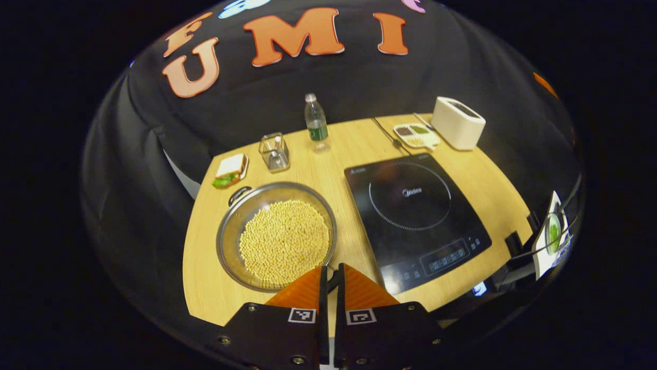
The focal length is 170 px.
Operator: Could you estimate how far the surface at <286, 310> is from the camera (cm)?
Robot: 6.2 cm.
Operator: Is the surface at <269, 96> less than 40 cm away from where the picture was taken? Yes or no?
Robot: No.
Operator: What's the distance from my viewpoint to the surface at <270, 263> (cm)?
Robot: 30.1 cm.
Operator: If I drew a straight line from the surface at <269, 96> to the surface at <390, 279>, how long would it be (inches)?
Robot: 30.8 in.
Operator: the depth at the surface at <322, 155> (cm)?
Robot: 55.3 cm.
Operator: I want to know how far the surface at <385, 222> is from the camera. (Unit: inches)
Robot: 12.0 in.
